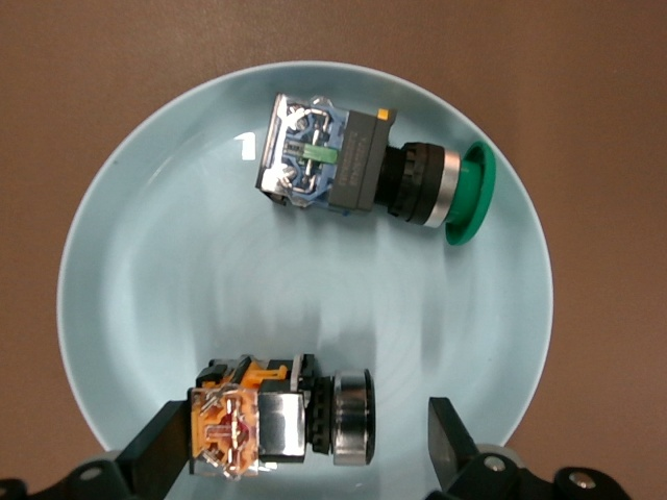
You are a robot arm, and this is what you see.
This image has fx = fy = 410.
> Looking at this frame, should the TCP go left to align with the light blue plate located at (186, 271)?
yes
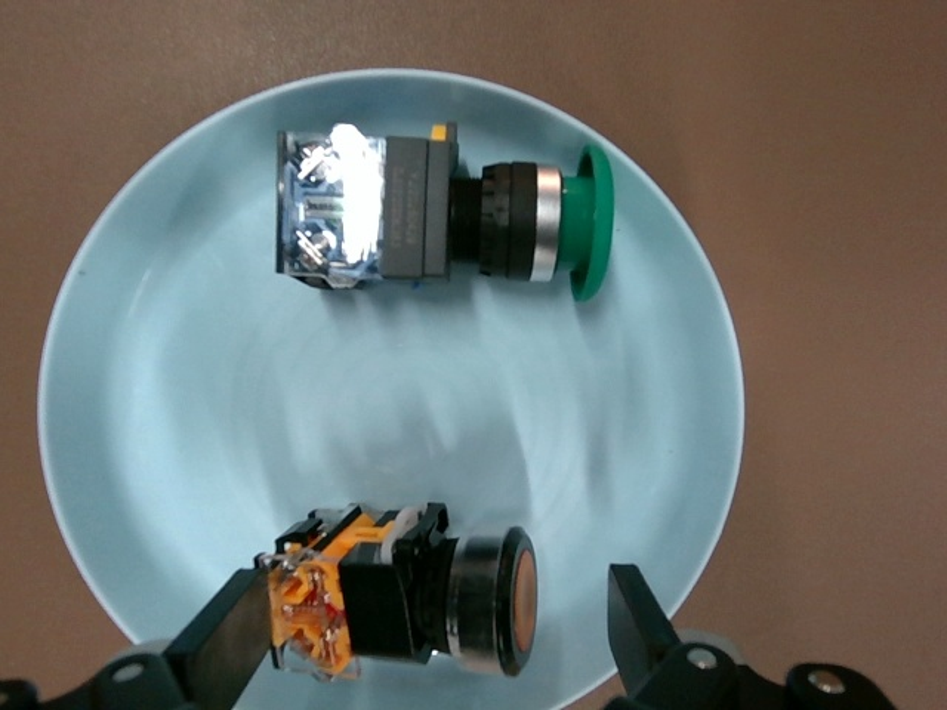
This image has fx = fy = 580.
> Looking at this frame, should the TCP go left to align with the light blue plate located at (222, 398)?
yes
